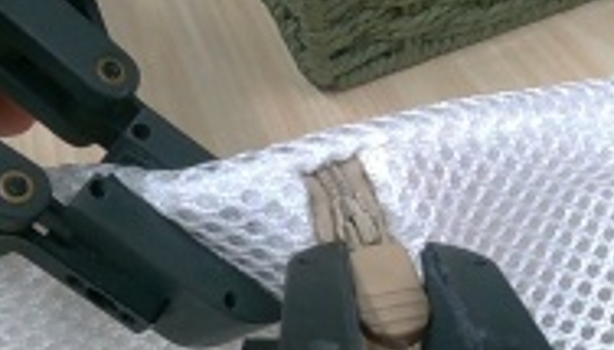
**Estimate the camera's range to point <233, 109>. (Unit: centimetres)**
Around 22.6 centimetres

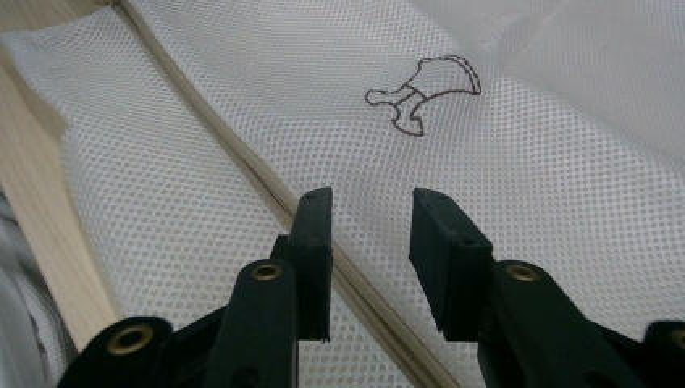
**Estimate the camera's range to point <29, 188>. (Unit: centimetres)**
Around 18.3 centimetres

